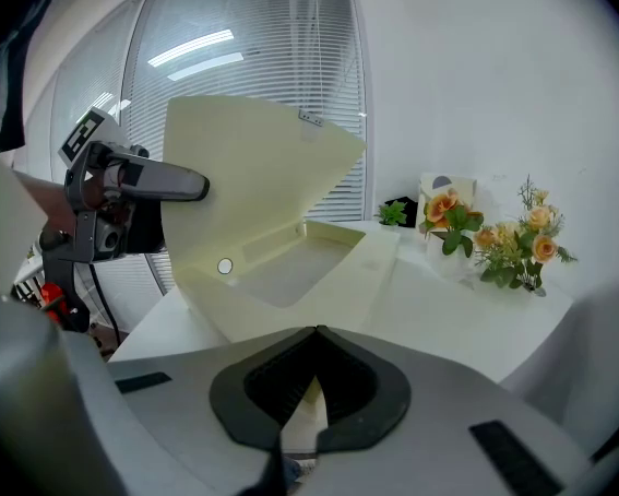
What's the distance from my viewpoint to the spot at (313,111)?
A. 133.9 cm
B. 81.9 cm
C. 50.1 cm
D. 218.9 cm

C.

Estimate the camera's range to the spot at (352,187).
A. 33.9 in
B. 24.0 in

B.

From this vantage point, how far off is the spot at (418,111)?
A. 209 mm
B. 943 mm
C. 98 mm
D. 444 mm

D.

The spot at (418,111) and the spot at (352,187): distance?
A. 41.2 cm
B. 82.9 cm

A.

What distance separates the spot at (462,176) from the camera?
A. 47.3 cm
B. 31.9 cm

B.

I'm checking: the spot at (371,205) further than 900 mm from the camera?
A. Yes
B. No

B.

